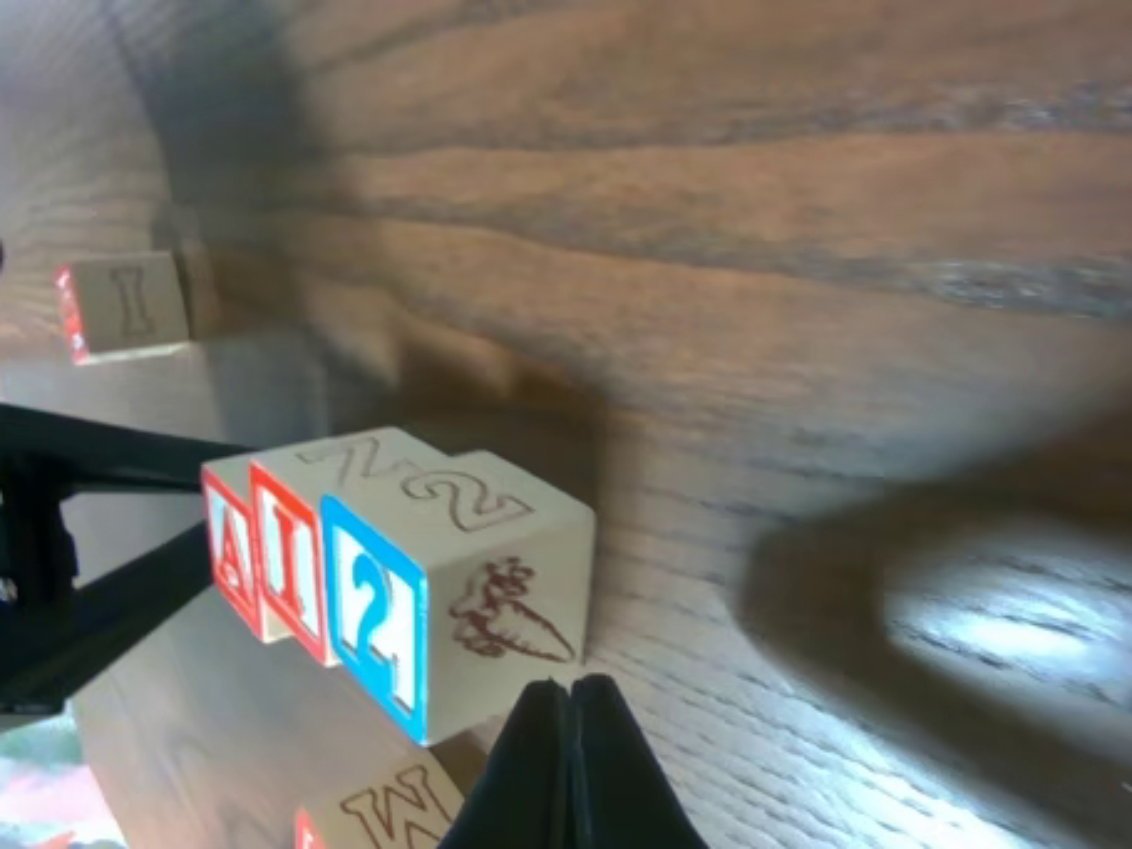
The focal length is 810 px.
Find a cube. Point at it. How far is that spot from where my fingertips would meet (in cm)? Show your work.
Where the fingertips would meet: at (556, 738), depth ≈ 9.5 cm
Cube: at (122, 301), depth ≈ 24.5 cm
Ahead = object depth - fingertip depth = 24.5 - 9.5 = 15.0 cm
Right of the fingertips ≈ -13.3 cm
Down from the fingertips ≈ -7.8 cm
Distance = √(ahead² + right² + down²) = √(15.0² + (-13.3)² + (-7.8)²) = 21.5 cm
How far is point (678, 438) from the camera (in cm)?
10.5
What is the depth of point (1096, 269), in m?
0.065
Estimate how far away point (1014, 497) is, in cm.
7.4
